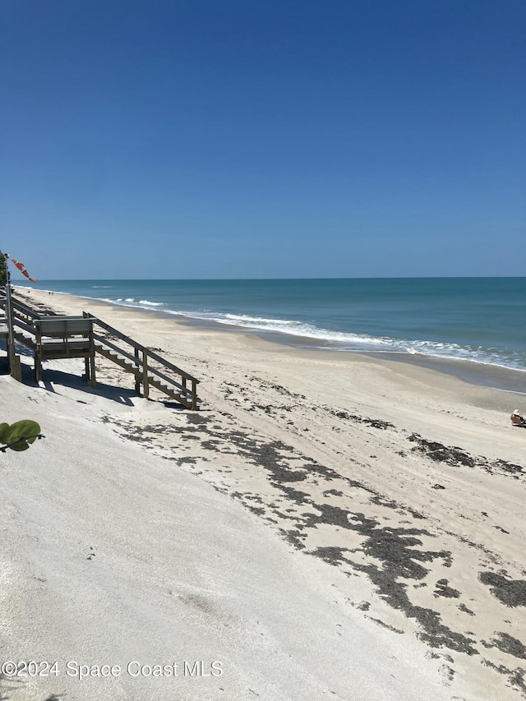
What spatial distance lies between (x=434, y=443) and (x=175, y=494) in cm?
763

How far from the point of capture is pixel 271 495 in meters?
7.77

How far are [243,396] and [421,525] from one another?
842cm

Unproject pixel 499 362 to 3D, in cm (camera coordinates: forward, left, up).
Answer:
(2459, -1202, -63)

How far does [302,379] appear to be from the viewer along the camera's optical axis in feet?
63.1

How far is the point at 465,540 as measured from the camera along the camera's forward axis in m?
7.15

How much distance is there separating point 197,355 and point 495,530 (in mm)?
17204

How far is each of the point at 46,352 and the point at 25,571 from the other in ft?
30.6

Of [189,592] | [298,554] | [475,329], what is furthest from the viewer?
[475,329]

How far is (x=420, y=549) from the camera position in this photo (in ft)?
21.8

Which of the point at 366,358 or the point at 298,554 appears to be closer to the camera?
the point at 298,554

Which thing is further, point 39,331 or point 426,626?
point 39,331

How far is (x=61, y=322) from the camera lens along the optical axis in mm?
11938

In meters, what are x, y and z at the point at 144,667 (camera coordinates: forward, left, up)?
(2.93, 0.72, -1.92)

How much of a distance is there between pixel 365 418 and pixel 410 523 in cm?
644

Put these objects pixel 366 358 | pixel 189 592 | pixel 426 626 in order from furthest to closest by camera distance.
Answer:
pixel 366 358
pixel 426 626
pixel 189 592

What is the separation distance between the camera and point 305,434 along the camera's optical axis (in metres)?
11.8

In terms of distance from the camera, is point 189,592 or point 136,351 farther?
point 136,351

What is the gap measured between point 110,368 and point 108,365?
70 cm

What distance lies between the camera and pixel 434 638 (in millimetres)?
4797

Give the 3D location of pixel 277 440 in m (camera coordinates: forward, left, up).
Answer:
(11.08, -0.33, -2.05)

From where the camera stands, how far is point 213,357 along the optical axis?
2319 centimetres

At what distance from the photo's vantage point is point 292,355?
2545 cm
